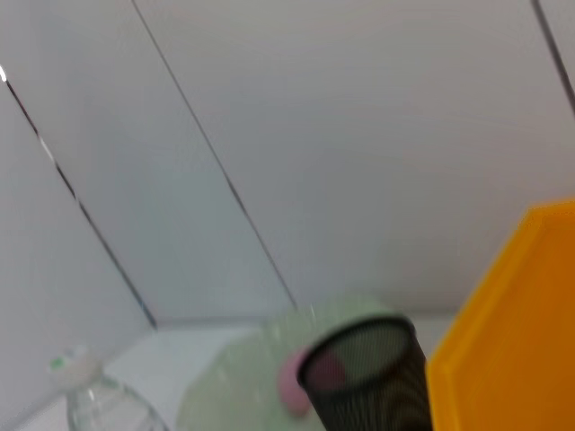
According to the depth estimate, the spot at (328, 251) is 0.618 m from the camera.
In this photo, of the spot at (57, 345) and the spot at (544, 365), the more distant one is the spot at (57, 345).
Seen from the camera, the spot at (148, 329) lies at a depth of 1.003 m.
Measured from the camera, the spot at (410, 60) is 0.447 m away.
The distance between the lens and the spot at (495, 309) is 0.294 m.
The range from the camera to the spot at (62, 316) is 0.912 m.
